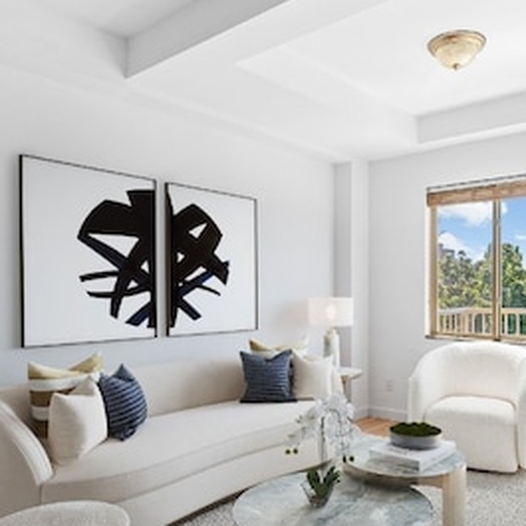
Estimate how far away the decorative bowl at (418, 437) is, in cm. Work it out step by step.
Edges: (389, 436), (441, 436)
Actual size ≈ 25.7 cm
Apparent size = 441 − 389 = 52 px
Focal length ≈ 550 px
Depth = focal length × actual size ÷ apparent size = 550 × 25.7 ÷ 52 = 271.8 cm
